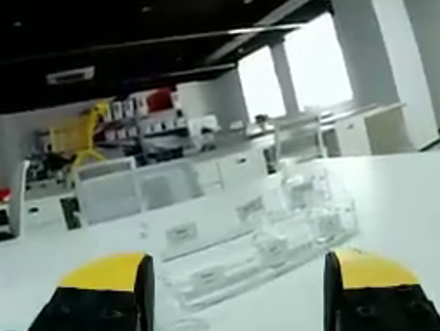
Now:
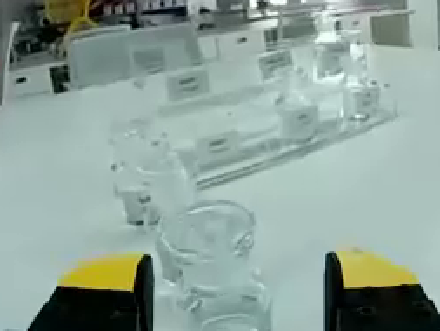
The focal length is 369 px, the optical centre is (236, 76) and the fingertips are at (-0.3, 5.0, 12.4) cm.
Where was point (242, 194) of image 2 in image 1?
[228, 310]
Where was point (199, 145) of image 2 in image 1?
[193, 279]
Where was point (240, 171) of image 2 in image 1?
[226, 294]
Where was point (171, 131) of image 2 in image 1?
[171, 271]
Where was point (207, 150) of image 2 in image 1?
[200, 282]
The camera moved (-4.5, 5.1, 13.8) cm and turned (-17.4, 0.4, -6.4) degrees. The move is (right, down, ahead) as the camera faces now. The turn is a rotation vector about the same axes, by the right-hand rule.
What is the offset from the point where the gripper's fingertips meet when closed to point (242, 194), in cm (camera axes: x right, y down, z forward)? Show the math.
Match in image 1: (228, 310)
Lens distortion: too large to triangulate
Depth by eye: about 34.6 cm
Right of the camera: about 0.6 cm
Down from the camera: about 11.4 cm
Offset = (right, down, depth) - fingertips = (0.6, 11.4, 34.6) - (-0.3, 5.0, 12.4) = (0.9, 6.4, 22.2) cm
Would the fingertips close on that exact spot? no
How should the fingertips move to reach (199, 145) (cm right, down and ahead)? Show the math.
Match in image 1: (193, 279)
Lens distortion: too large to triangulate
Depth by eye: about 36.8 cm
Right of the camera: about -3.8 cm
Down from the camera: about 7.0 cm
Offset = (right, down, depth) - fingertips = (-3.8, 7.0, 36.8) - (-0.3, 5.0, 12.4) = (-3.5, 2.0, 24.4) cm
Would the fingertips close on that exact spot? no
